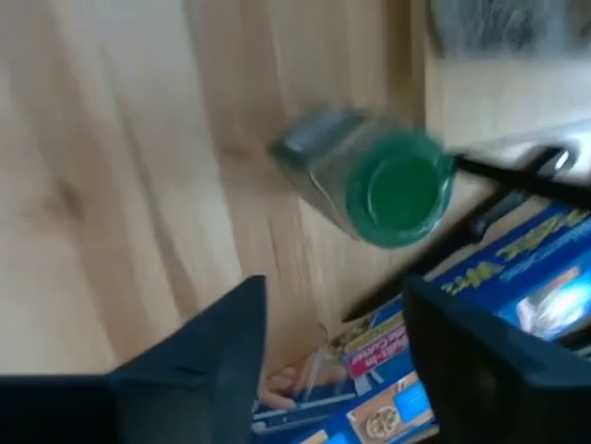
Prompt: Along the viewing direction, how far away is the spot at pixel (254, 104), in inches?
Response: 8.9 in from the camera.

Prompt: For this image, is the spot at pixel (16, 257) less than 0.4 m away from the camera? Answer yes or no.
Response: yes

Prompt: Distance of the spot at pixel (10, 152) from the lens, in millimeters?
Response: Close to 198 mm.

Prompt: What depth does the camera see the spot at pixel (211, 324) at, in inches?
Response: Roughly 3.0 in from the viewpoint.

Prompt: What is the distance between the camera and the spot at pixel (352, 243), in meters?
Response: Maybe 0.273 m.

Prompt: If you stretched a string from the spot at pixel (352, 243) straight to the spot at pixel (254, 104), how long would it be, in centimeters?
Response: Estimated: 11.2 cm.

